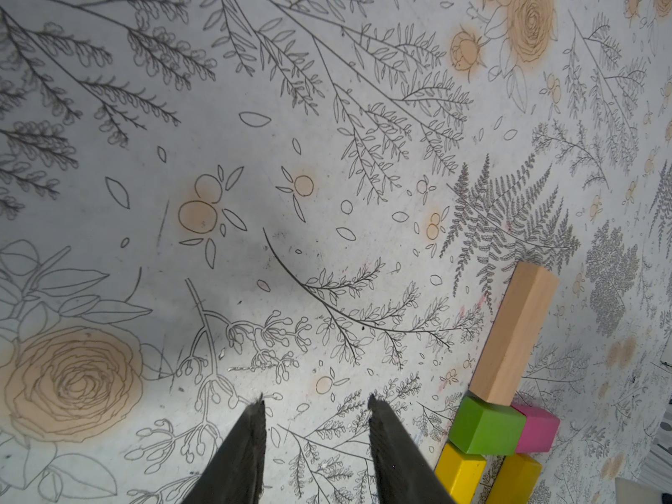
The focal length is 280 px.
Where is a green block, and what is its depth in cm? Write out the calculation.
Pixel: (486, 431)
Endpoints: (479, 454), (493, 404)
Apparent size = √((493 - 479)² + (454 - 404)²) = 52 px
Physical size ≈ 3.3 cm
Depth = focal length · physical size / apparent size = 280 · 3.3 / 52 = 17.8 cm
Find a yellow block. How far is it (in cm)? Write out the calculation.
Pixel: (460, 468)
Endpoints: (436, 466), (478, 483)
Apparent size = √((478 - 436)² + (483 - 466)²) = 45 px
Physical size ≈ 3.0 cm
Depth = focal length · physical size / apparent size = 280 · 3.0 / 45 = 18.7 cm
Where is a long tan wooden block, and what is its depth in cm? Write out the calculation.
Pixel: (533, 284)
Endpoints: (487, 401), (540, 266)
Apparent size = √((540 - 487)² + (401 - 266)²) = 145 px
Physical size ≈ 8.7 cm
Depth = focal length · physical size / apparent size = 280 · 8.7 / 145 = 16.8 cm
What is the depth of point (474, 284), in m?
0.174
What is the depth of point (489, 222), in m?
0.170
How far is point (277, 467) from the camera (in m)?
0.134
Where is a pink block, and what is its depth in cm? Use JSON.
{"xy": [542, 424], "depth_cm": 22.2}
